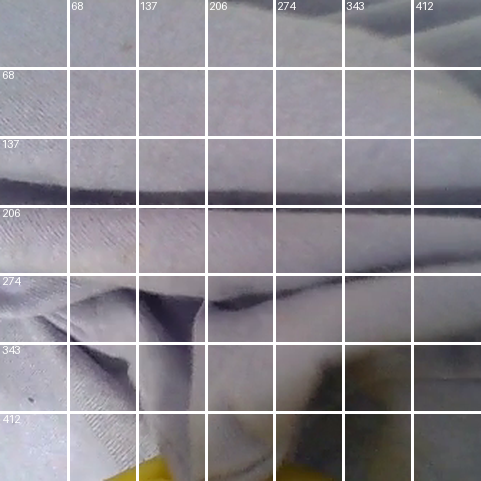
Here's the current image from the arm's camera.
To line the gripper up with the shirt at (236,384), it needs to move 0.3 cm to the right.
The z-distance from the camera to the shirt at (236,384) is 7.8 cm.
